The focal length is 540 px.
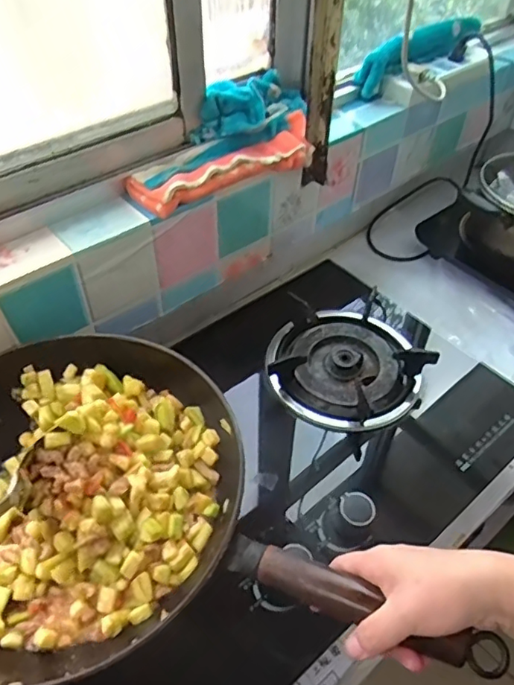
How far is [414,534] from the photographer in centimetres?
221.4

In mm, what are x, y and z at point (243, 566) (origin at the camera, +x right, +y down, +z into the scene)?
(-10, 172, 416)

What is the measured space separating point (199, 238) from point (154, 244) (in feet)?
0.247

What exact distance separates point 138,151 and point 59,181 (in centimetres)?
10.9

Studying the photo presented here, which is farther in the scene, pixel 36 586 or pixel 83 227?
pixel 83 227

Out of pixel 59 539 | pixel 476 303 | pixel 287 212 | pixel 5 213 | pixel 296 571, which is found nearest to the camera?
pixel 296 571

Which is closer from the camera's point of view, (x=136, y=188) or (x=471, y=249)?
(x=136, y=188)

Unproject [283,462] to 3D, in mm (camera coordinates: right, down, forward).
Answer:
(74, 334, 1510)

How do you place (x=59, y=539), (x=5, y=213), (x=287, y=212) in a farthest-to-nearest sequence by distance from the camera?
(x=287, y=212) → (x=5, y=213) → (x=59, y=539)

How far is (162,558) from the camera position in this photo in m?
0.468

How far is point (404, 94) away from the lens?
89.6 centimetres

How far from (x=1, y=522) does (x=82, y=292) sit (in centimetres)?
26.8

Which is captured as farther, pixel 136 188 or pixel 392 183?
pixel 392 183

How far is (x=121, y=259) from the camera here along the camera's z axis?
2.140 ft

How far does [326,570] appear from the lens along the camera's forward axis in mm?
403

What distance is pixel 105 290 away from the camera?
0.659 meters

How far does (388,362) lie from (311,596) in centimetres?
41.0

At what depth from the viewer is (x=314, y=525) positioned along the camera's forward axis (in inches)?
23.77

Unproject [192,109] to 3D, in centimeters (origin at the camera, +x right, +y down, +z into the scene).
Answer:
(-8.3, -30.0, 69.4)

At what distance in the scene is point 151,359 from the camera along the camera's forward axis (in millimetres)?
574

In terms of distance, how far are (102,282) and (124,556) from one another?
325 millimetres

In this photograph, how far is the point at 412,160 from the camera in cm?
101.6

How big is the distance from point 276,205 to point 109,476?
0.485m
